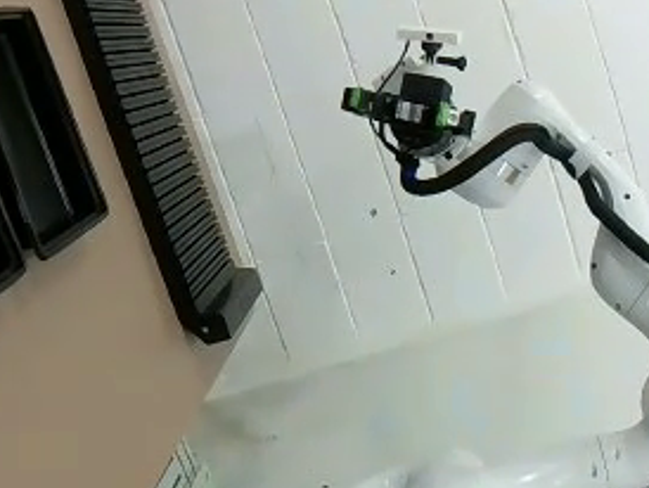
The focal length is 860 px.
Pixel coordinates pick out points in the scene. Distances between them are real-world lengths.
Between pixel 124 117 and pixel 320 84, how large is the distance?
1.23 meters

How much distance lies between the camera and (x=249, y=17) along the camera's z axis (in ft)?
6.54

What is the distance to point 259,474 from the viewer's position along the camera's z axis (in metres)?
2.21

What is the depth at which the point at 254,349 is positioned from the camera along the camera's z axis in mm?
2174

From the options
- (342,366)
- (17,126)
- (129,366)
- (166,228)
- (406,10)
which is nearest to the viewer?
(17,126)

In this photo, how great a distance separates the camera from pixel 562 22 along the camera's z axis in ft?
6.33

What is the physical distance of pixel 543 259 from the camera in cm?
206.7

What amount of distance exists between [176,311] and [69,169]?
0.756ft

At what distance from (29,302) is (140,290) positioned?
0.21 meters

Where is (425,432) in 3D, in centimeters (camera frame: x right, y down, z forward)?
(25.9, 47.3, 212.6)

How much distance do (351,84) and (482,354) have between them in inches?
28.46

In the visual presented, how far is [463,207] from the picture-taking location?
80.76 inches

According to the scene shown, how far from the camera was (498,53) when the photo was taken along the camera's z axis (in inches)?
77.18

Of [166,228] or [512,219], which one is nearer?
[166,228]

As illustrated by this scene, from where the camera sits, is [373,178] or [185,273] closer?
[185,273]

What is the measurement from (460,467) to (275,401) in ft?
4.00

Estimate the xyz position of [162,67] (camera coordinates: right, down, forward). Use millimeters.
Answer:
(-196, -219, 1024)

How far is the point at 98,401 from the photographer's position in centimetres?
64.8

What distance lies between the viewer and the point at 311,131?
6.698 feet

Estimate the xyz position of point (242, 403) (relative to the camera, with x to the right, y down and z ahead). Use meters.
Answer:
(-0.209, 0.410, 2.168)

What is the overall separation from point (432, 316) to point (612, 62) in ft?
2.51

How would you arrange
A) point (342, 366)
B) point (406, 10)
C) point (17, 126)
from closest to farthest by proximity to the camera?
point (17, 126) < point (406, 10) < point (342, 366)

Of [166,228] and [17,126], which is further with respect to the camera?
[166,228]
